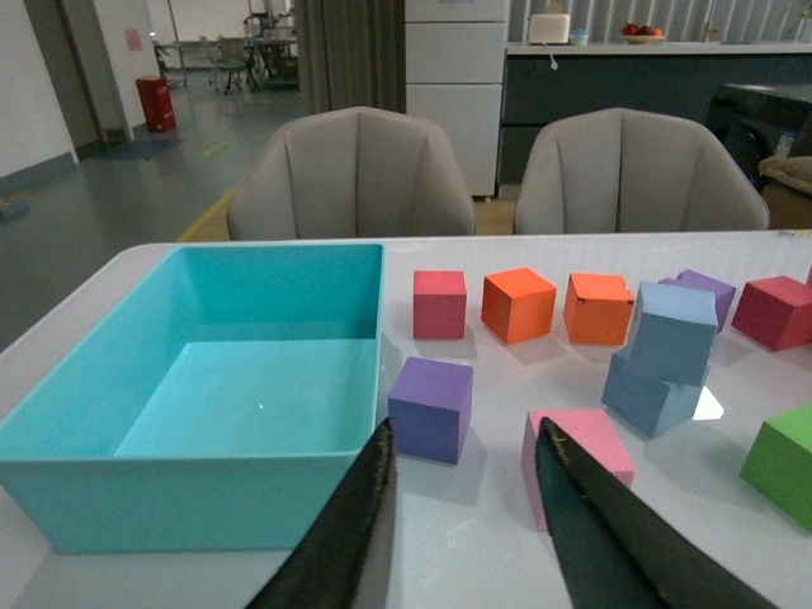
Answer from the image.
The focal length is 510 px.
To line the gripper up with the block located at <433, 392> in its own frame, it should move 14 mm right and 188 mm down.
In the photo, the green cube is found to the right of the gripper.
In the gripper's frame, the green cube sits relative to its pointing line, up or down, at 219 mm down.
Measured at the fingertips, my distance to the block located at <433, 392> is 305 mm.
